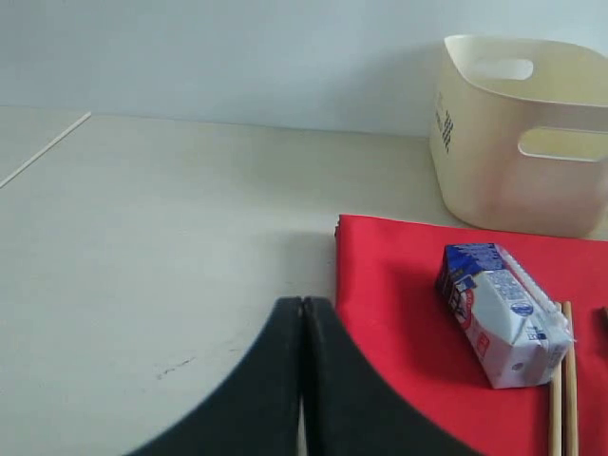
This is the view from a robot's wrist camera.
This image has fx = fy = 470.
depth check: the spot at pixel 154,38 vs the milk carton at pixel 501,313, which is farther The spot at pixel 154,38.
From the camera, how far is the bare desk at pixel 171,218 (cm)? 48.2 cm.
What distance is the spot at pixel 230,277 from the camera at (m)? 0.412 m.
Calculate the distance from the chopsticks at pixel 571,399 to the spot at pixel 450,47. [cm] 40.9 cm.
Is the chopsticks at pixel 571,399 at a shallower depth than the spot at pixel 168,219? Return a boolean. True
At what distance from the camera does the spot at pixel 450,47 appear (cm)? 56.6 cm.
